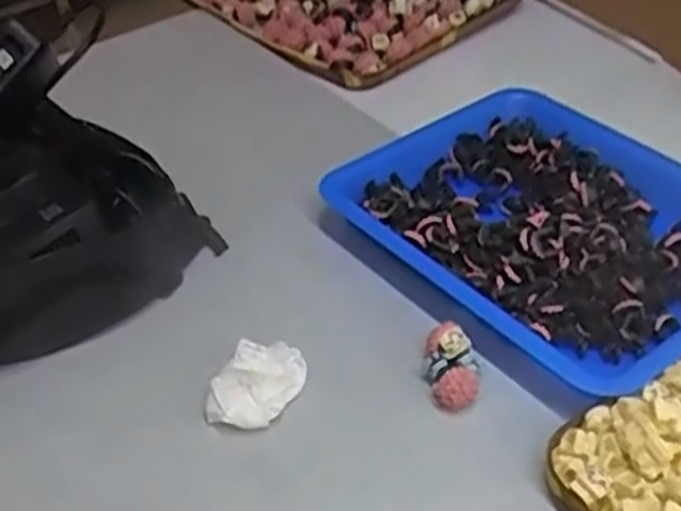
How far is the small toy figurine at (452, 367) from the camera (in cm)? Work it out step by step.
Opposite edges: (436, 326), (465, 409)
Actual span: about 4.2 cm
Apparent span = sqrt((465 - 436)^2 + (409 - 326)^2) = 88 px
Focal length: about 820 px
Distance = focal length * actual span / apparent span = 820 * 4.2 / 88 = 39.1 cm
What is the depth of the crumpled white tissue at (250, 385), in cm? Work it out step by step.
Opposite edges: (209, 384), (304, 384)
Actual span: about 4.5 cm
Apparent span = 304 - 209 = 95 px
Distance = focal length * actual span / apparent span = 820 * 4.5 / 95 = 38.8 cm
